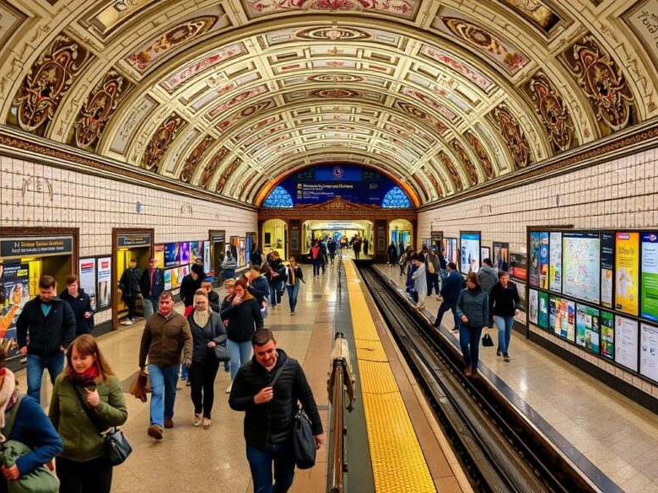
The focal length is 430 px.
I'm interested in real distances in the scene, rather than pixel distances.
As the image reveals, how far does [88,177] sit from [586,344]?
9928 millimetres

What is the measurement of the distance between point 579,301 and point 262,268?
624cm

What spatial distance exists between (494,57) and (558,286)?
4796 mm

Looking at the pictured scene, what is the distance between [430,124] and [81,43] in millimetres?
11223

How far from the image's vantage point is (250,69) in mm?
11611

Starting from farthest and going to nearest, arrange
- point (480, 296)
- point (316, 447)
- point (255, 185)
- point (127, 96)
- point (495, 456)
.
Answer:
point (255, 185), point (127, 96), point (480, 296), point (495, 456), point (316, 447)

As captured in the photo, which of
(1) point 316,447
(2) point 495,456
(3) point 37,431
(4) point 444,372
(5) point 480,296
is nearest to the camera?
(3) point 37,431

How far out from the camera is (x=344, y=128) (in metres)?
20.0

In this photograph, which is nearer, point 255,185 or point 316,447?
point 316,447

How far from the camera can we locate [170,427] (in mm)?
4419

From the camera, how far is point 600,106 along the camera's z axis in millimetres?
6953

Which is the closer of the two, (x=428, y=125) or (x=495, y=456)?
(x=495, y=456)

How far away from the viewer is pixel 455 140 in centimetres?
1481

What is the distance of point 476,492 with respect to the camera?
13.5 feet

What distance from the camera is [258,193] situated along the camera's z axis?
2723cm

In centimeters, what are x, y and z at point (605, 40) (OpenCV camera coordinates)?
(400, -298, 606)

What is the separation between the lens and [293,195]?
2819cm

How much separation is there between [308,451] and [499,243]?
10.8 meters

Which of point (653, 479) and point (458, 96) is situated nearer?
point (653, 479)

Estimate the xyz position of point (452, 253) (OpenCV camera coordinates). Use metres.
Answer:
(5.32, 0.29, 18.24)

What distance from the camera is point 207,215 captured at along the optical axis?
1767cm

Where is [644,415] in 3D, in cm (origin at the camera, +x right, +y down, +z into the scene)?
(403, 216, 533)

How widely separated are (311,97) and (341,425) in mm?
14229
